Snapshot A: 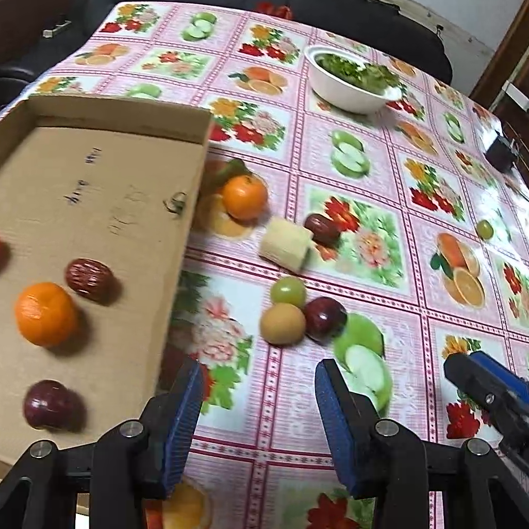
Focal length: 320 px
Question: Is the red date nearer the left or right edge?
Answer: left

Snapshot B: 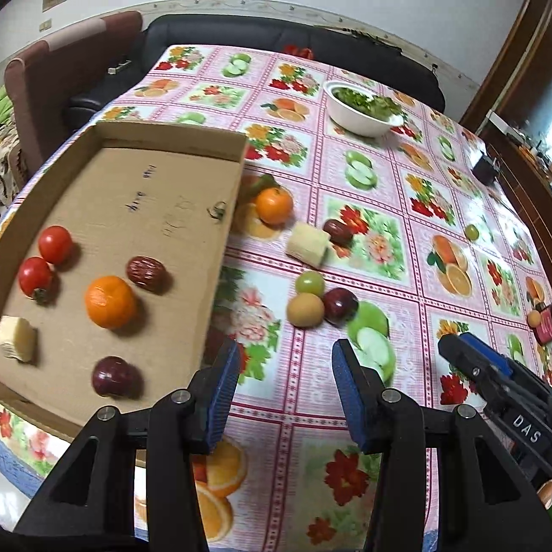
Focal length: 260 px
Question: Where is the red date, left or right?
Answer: left

